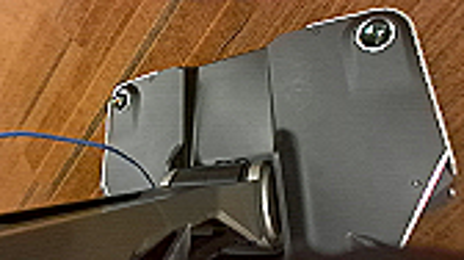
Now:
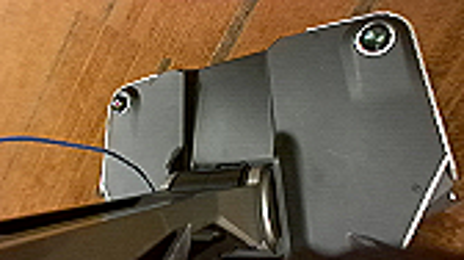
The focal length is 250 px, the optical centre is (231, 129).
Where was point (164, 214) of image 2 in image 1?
[164, 211]
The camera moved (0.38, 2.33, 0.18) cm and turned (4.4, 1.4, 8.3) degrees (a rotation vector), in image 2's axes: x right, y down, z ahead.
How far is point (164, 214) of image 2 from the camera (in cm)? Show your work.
Same point in image 1: (164, 211)
Lens distortion: small
With the camera's turn undone = (164, 211) rotated by (-4.4, -1.4, -8.3) degrees = (170, 243)
Disparity in y = 243 - 214 = 29 px
Pixels from centre = 243 - 129 = 114 px
Depth = (focal length · move down - pixels from centre · move ahead) / disparity = (250 · 2.33 - 114 · 0.18) / 29 = (582.5 - 20.52) / 29 = 561.98 / 29 = 19.4 cm
